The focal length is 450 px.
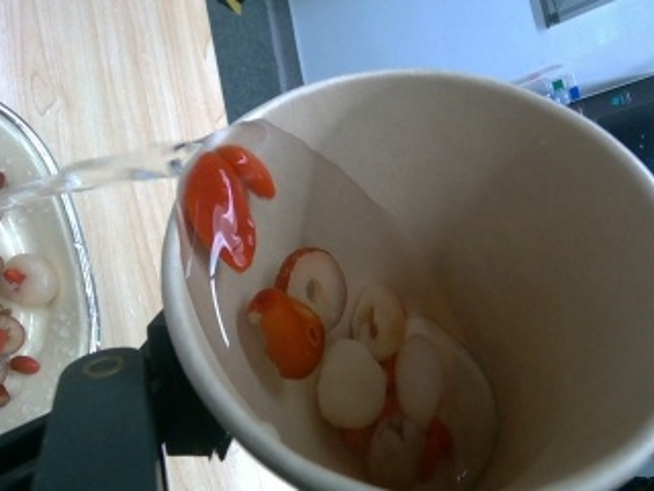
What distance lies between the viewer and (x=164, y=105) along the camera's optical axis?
1.383ft

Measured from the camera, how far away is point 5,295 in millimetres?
189

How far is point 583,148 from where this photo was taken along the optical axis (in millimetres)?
82

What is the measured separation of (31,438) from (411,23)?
5.245 feet

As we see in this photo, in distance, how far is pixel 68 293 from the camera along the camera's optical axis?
7.77 inches

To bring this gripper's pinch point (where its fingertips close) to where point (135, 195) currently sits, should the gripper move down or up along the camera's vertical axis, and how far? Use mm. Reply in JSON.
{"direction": "up", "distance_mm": 48}

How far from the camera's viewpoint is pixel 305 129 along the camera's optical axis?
0.092m

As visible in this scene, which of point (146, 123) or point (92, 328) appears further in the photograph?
point (146, 123)

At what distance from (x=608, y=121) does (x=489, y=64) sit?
1.806 ft

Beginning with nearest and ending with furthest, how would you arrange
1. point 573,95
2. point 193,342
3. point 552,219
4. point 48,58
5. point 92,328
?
1. point 193,342
2. point 552,219
3. point 92,328
4. point 48,58
5. point 573,95

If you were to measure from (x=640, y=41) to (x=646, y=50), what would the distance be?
8.6 cm

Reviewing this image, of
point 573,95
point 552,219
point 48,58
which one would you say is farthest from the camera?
point 573,95

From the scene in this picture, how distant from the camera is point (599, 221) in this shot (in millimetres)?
82

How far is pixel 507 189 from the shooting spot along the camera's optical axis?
0.322ft

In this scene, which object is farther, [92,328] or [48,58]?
[48,58]

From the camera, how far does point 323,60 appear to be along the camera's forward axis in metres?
1.631

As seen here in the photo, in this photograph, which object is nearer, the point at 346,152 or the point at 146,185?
the point at 346,152

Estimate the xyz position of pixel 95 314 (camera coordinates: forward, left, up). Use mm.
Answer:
(195, 98, -29)

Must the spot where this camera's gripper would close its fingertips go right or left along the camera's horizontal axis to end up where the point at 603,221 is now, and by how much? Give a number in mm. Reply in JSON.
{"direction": "right", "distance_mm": 36}

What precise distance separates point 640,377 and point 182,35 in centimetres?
49.9

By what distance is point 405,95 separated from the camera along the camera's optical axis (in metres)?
0.094

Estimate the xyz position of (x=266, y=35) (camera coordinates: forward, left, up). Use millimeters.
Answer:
(1673, 222, 783)

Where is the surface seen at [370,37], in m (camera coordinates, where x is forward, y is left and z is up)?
(1.523, -0.154, 0.717)

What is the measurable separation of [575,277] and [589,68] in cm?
153.4

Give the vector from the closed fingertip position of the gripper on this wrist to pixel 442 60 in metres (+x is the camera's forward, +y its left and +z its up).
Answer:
(1.284, -0.354, 0.599)

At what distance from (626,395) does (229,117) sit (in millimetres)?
1455

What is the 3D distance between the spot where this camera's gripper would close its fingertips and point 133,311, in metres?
0.295
